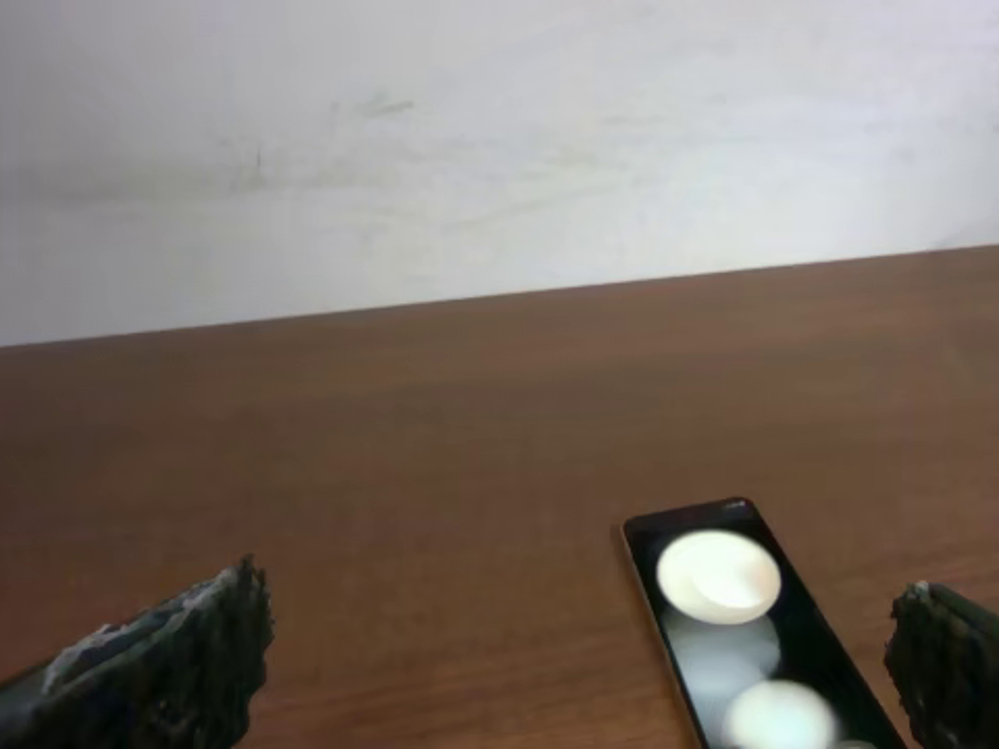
Along the gripper's pointing direction, the phone lies ahead of the fingertips by 13 centimetres.
Relative to the gripper, the phone is on the right.
Aiming the end effector at the phone requires, in the camera image, a move down.
